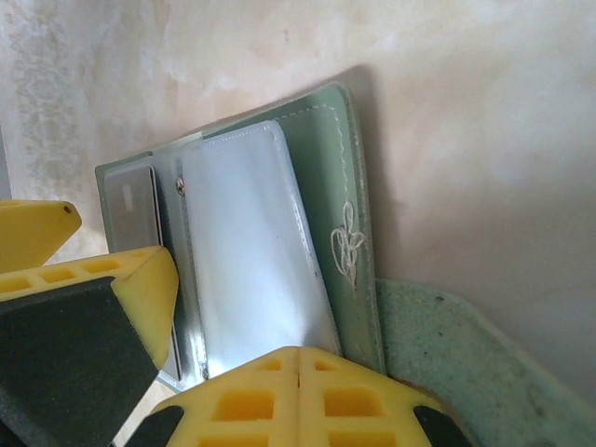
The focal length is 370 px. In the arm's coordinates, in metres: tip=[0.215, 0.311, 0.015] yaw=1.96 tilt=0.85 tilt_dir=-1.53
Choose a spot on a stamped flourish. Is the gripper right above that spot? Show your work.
Stamped flourish: at (346, 246)
Going straight down, the gripper lands at: (318, 356)
Offset right in the picture ≈ 0.013 m
Offset up in the picture ≈ 0.034 m
Picture right, in the arm's axes = (cos(yaw), sin(yaw)) = (cos(1.96), sin(1.96)) = (-0.379, 0.925)
Picture up, in the arm's axes = (-sin(yaw), cos(yaw)) = (-0.925, -0.379)
Move = offset right × picture right + offset up × picture up = 0.013 × (-0.379, 0.925) + 0.034 × (-0.925, -0.379) = (-0.036, -0.001) m
Target = tip + move = (0.215, 0.311) + (-0.036, -0.001) = (0.179, 0.310) m
Length of the move = √((-0.036)² + (-0.001)²) = 0.036 m
Lined up (within 0.02 m)? 0.036 ≥ 0.02, so no
